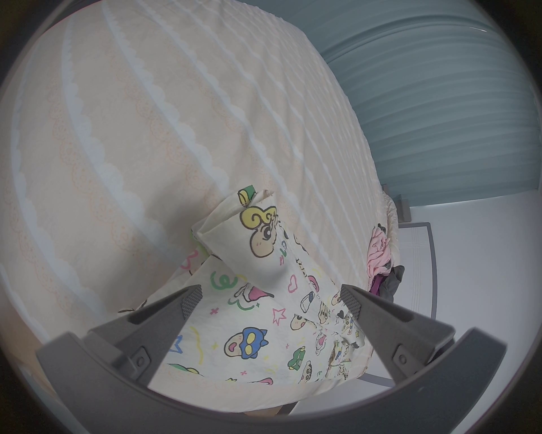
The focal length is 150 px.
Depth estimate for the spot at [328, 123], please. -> 37.5 centimeters
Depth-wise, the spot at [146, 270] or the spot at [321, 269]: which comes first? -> The spot at [146, 270]
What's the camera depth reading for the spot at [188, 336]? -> 8.8 centimeters
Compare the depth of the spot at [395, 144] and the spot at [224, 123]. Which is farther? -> The spot at [395, 144]
